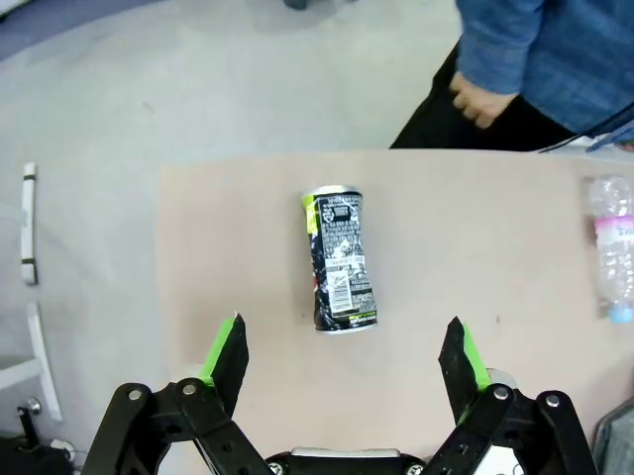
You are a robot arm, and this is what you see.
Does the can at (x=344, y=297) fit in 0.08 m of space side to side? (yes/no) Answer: Yes.
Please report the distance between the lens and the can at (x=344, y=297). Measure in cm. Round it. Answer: About 27 cm.
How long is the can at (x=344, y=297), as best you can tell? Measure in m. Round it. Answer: About 0.11 m.
